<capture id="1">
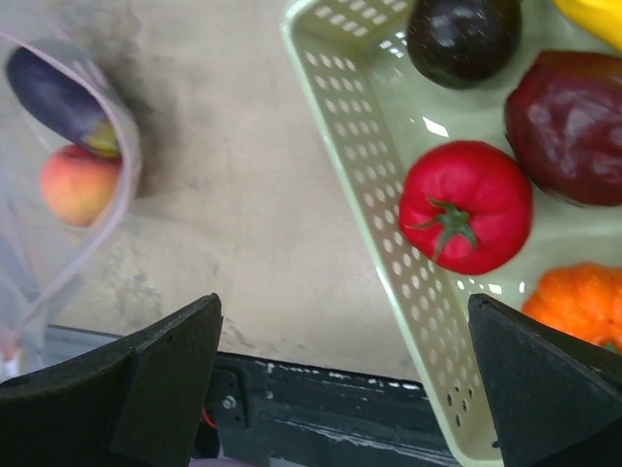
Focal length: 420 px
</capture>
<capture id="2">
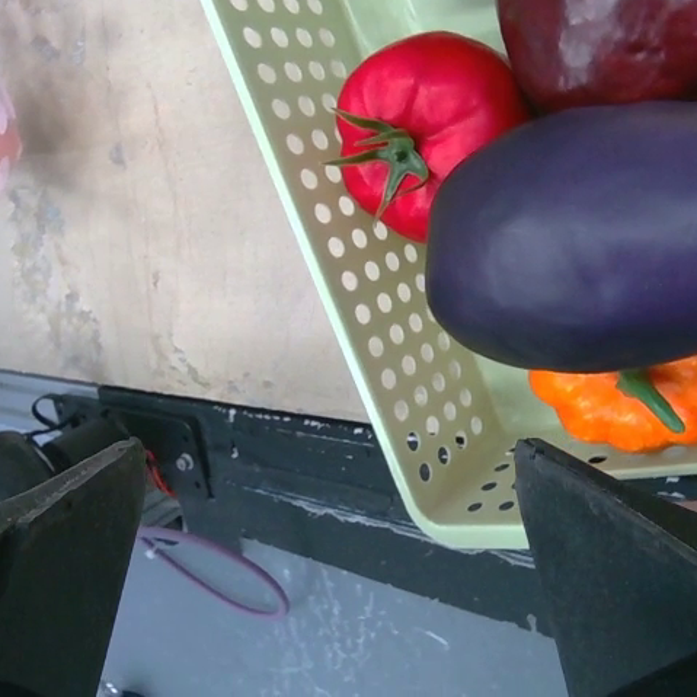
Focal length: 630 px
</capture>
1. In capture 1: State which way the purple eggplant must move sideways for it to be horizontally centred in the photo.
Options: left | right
right
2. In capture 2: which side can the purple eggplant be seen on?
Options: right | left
right
